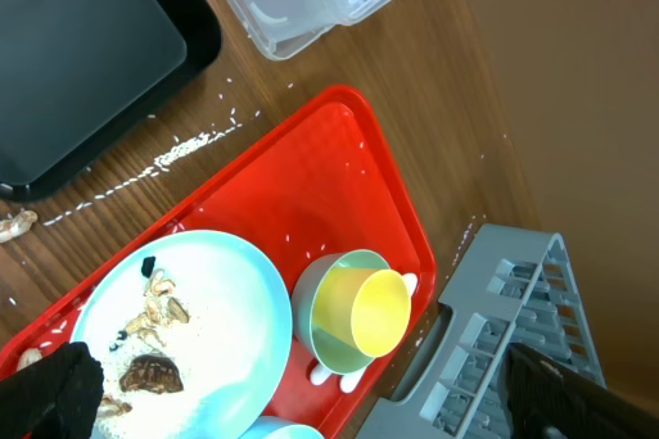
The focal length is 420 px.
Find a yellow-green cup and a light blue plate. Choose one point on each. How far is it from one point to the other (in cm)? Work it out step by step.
Yellow-green cup: pixel (348, 313), depth ≈ 33.4 cm
Light blue plate: pixel (217, 267), depth ≈ 34.2 cm
Difference across the image ≈ 11.2 cm
Depth difference = 34.2 − 33.4 = 0.8 cm
Straight-line distance = √(difference across the image² + depth difference²) = √(11.2² + 0.8²) = 11.2 cm
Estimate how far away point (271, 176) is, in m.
0.381
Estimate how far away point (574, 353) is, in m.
0.726
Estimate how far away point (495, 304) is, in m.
0.515
